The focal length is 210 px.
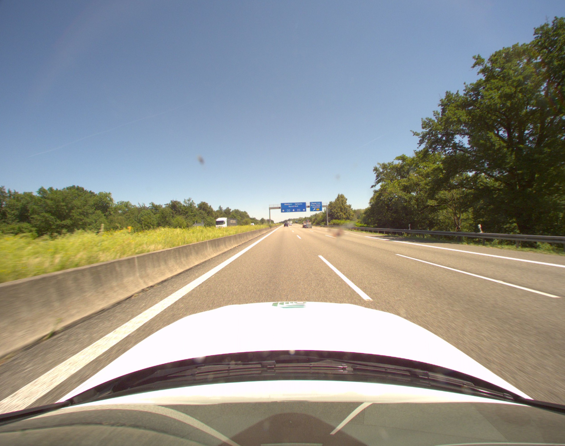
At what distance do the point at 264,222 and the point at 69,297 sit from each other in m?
45.0

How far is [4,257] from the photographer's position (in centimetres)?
312

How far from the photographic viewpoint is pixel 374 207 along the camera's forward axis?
3667cm

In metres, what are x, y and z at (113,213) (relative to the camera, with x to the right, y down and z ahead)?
(-63.73, -2.91, 77.98)

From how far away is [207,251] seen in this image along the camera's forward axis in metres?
9.31

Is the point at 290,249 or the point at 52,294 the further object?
the point at 290,249

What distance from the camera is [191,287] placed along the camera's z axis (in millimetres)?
5079

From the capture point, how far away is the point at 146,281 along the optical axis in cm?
500

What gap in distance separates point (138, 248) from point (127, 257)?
120cm

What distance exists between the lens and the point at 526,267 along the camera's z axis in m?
6.76

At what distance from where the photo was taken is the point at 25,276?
3.11m

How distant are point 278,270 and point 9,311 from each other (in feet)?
17.4

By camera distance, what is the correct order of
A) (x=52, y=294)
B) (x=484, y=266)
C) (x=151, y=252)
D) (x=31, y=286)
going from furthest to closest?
(x=484, y=266), (x=151, y=252), (x=52, y=294), (x=31, y=286)

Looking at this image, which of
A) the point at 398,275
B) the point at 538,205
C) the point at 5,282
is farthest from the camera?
the point at 538,205

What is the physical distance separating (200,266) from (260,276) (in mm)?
2796

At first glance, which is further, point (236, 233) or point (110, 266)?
point (236, 233)

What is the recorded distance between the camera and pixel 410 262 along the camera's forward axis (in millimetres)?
7925

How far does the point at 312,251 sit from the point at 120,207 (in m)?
93.5

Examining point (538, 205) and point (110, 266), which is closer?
point (110, 266)

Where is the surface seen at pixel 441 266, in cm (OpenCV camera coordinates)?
(520, 148, 708)

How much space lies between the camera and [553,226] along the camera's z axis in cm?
1486

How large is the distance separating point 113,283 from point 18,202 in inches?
3904

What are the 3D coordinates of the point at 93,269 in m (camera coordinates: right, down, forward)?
(-3.46, 0.84, 3.78)
